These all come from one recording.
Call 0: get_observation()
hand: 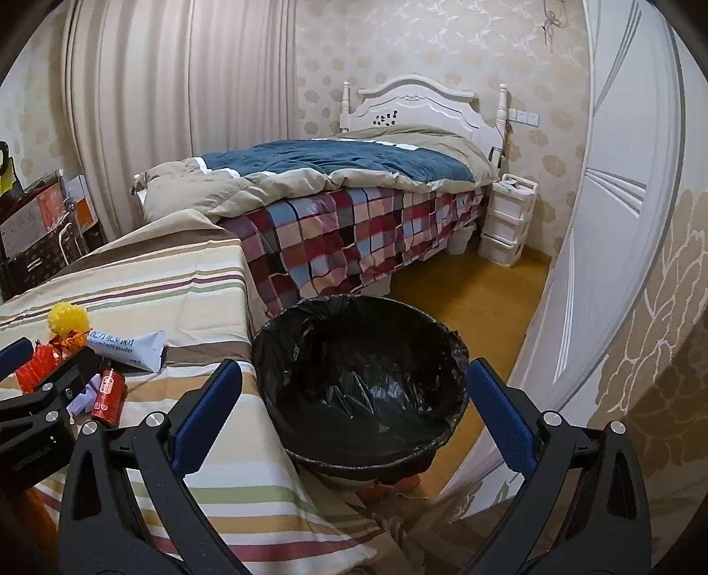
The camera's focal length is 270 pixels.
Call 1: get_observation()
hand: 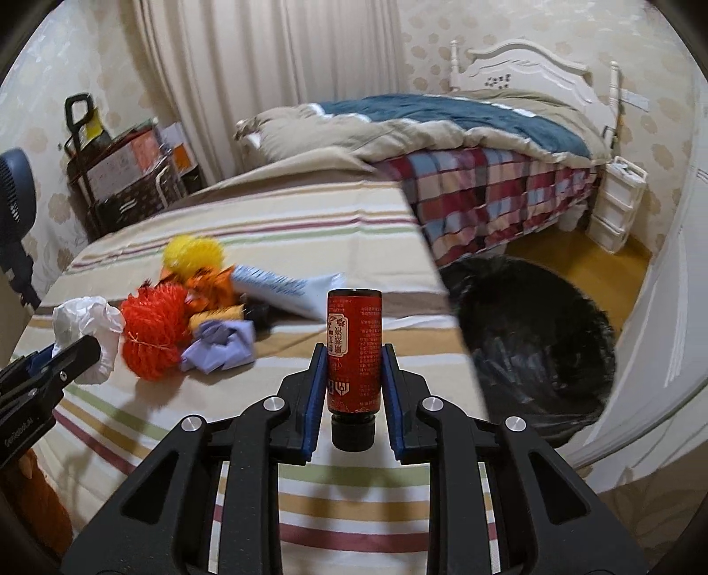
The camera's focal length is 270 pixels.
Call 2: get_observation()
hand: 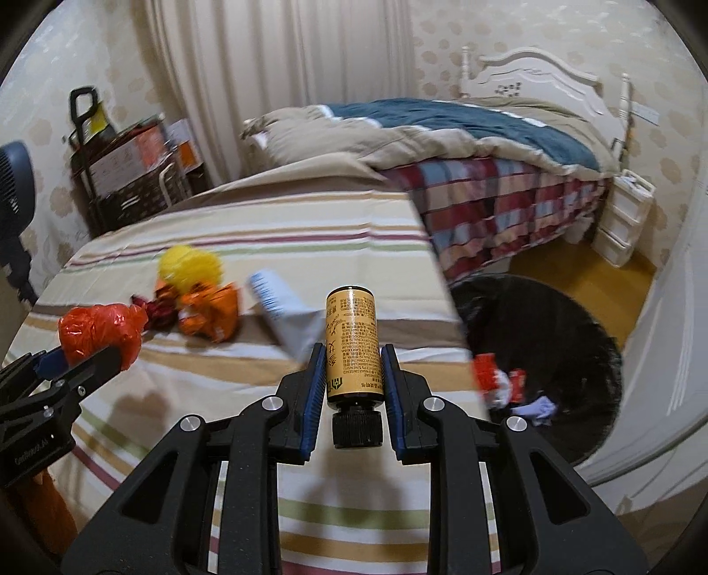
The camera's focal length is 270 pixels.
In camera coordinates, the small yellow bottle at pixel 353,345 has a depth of 10.7 cm.
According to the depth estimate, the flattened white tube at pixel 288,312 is 18.6 cm from the camera.
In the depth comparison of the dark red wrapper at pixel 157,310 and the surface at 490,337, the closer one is the dark red wrapper at pixel 157,310.
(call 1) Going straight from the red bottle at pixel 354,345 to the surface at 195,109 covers 210.9 cm.
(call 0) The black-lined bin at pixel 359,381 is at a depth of 41.1 cm.
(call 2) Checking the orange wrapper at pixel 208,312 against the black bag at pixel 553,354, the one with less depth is the orange wrapper.
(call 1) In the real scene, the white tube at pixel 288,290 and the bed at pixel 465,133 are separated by 64.7 cm, point to point.
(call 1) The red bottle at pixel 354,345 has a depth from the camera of 10.5 cm.
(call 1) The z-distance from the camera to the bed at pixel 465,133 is 58.8 cm.
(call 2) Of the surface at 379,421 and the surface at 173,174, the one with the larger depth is the surface at 173,174.
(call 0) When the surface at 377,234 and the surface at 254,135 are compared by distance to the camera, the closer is the surface at 377,234.
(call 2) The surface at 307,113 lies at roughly 102.2 cm from the camera.
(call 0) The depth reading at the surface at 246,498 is 12.1 cm.
